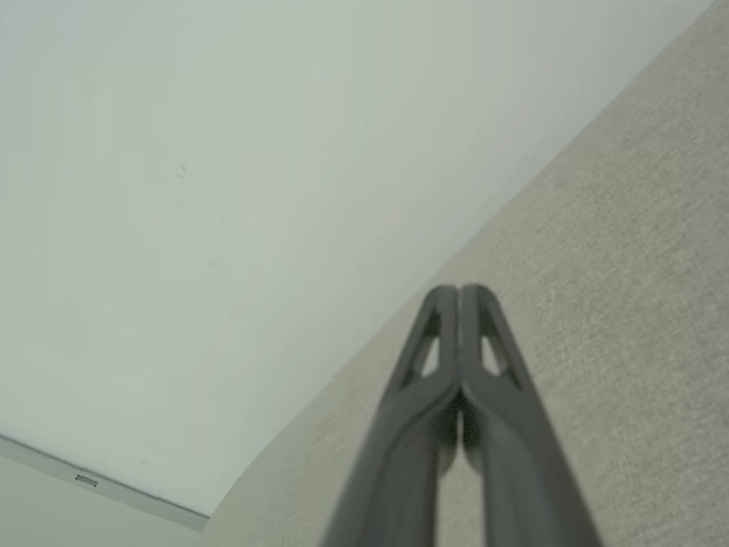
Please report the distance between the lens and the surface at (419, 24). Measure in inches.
22.3in.

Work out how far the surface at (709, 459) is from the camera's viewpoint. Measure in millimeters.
172mm.

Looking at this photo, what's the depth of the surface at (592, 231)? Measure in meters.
0.300m.

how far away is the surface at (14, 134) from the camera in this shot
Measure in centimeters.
73.9cm.

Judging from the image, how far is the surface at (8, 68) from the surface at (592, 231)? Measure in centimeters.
68.1cm.

